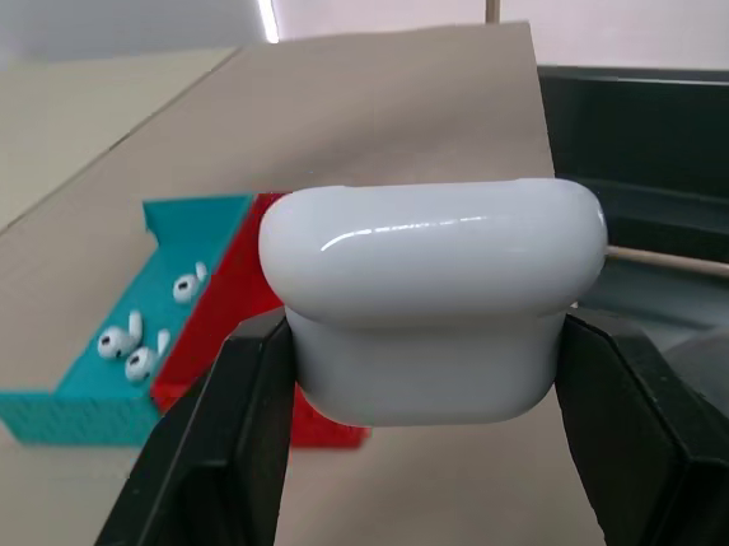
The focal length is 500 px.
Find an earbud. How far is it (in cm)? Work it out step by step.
Position in the image: (117, 343)
Opposite edges: (100, 353), (142, 325)
Apparent span = sqrt((142 - 100)**2 + (353 - 325)**2) = 50 px
Physical span ~ 2.2 cm
Distance = focal length * physical span / apparent span = 500 * 2.2 / 50 = 22.0 cm
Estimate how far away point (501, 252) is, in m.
0.072
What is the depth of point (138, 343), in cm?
23.3
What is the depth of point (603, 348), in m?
0.078
